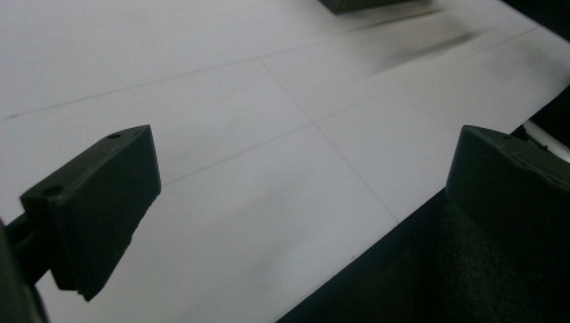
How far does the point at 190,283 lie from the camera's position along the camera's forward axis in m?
0.162

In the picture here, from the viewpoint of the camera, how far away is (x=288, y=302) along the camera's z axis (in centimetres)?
16.9

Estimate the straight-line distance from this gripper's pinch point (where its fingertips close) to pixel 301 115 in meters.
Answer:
0.155

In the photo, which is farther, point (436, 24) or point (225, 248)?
point (436, 24)

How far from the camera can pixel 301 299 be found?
6.77 inches

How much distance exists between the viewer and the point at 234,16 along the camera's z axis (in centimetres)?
31.8

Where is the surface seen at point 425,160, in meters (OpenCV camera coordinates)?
(0.127, -0.001, 0.263)

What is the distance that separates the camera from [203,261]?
171 millimetres

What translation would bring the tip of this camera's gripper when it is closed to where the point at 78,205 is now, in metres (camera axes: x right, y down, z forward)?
(-0.046, 0.013, -0.050)

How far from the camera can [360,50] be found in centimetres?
34.1

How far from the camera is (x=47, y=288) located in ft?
0.475

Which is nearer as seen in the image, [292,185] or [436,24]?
[292,185]

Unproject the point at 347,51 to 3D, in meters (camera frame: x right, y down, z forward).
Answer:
(0.071, -0.125, 0.332)

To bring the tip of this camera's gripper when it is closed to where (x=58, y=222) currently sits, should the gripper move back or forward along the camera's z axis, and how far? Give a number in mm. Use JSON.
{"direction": "back", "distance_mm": 53}

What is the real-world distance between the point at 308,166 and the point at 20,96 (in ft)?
0.689

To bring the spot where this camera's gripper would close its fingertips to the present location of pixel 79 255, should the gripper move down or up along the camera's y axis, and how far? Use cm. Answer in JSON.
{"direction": "down", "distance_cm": 2.4}

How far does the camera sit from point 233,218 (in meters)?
0.190

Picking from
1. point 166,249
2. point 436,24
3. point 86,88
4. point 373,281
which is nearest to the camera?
point 166,249

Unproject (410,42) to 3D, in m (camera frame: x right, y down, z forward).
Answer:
(0.164, -0.156, 0.380)

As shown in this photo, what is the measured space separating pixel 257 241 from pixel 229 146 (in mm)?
76

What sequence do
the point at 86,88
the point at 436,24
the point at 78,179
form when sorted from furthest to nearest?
the point at 436,24 → the point at 86,88 → the point at 78,179

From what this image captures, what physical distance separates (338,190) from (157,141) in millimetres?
137

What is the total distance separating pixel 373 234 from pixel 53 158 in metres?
0.218

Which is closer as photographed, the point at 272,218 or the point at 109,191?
the point at 109,191

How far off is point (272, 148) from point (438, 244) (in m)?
0.149

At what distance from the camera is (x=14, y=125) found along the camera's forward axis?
188mm

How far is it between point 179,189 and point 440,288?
19.5cm
